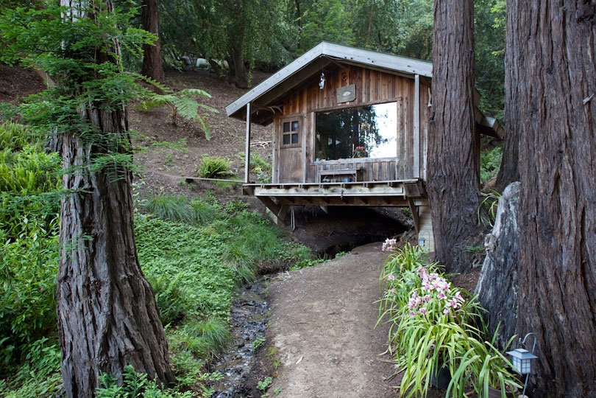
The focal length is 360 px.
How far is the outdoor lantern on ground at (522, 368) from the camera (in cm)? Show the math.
Edge pixels: (525, 335), (527, 397)
Actual size ≈ 38.2 cm
Size in the image = √((527 - 525)² + (397 - 335)²) = 62 px
Distance = focal length × actual size / size in the image = 360 × 38.2 / 62 = 221.8 cm
